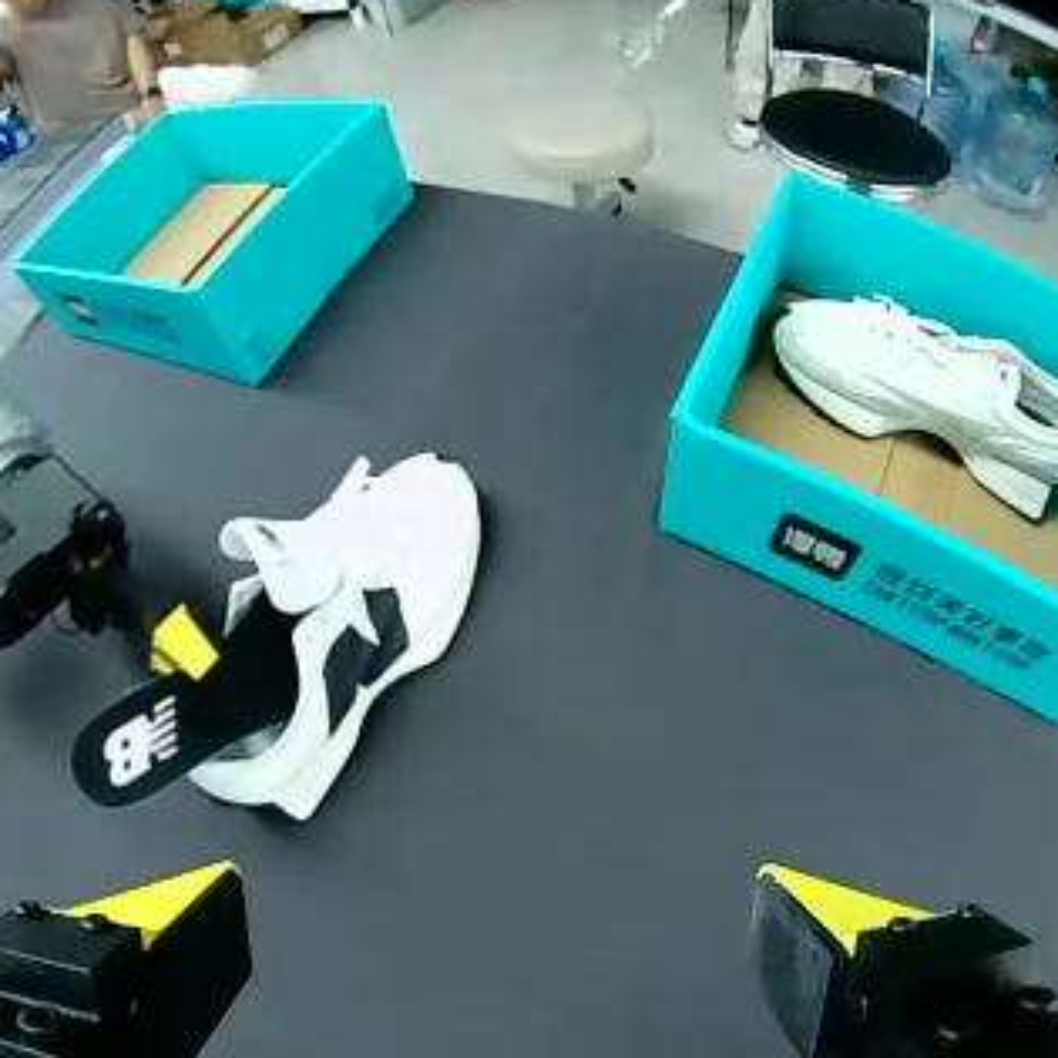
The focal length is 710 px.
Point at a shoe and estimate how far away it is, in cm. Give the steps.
Position in the image: (371, 569)
Edge pixels: (317, 807), (361, 460)
Span in pixels = sqrt((361 - 317)**2 + (807 - 460)**2) = 350 px
Real span ~ 24.7 cm
Depth = focal length * real span / span in pixels = 710 * 24.7 / 350 = 50.1 cm
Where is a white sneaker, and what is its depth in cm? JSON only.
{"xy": [878, 367], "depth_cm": 45.8}
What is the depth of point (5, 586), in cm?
34.6
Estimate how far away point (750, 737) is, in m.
0.46
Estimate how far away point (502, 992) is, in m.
0.43
